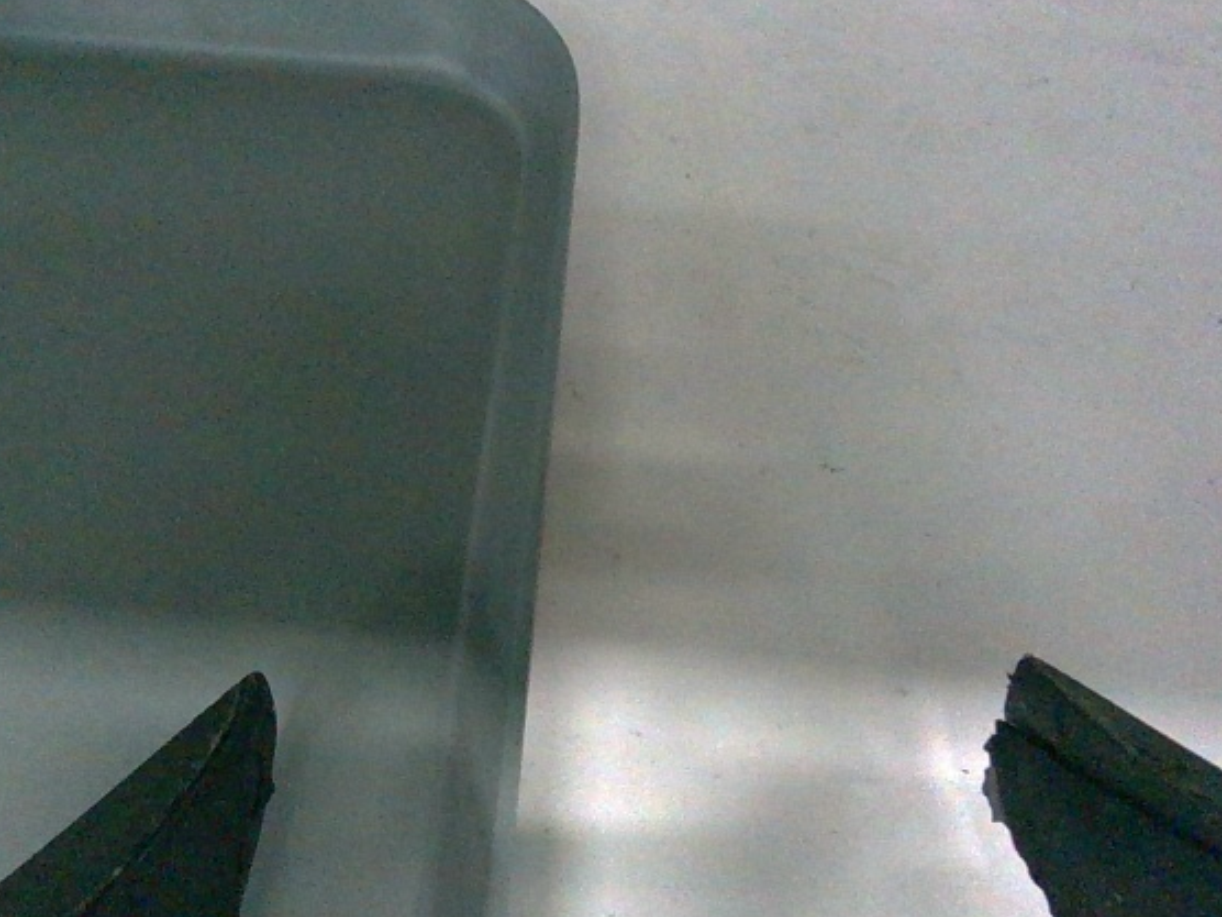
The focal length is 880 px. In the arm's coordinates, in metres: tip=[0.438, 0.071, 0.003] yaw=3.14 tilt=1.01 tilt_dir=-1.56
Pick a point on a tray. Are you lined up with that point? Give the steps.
Tray: at (198, 231)
Going straight down, the gripper lands at: (622, 716)
Gap right in the picture ≈ -0.069 m
Gap up in the picture ≈ 0.079 m
Picture right, in the arm's axes = (cos(yaw), sin(yaw)) = (cos(3.14), sin(3.14)) = (-1.000, 0.002)
Picture up, in the arm's axes = (-sin(yaw), cos(yaw)) = (-0.002, -1.000)
Move = gap right * picture right + gap up * picture up = -0.069 * (-1.000, 0.002) + 0.079 * (-0.002, -1.000) = (0.069, -0.079) m
Target = tip + move = (0.438, 0.071) + (0.069, -0.079) = (0.507, -0.008) m
Length of the move = sqrt(0.069^2 + (-0.079)^2) = 0.105 m
Lined up (within 0.02 m)? 0.105 >= 0.02, so no
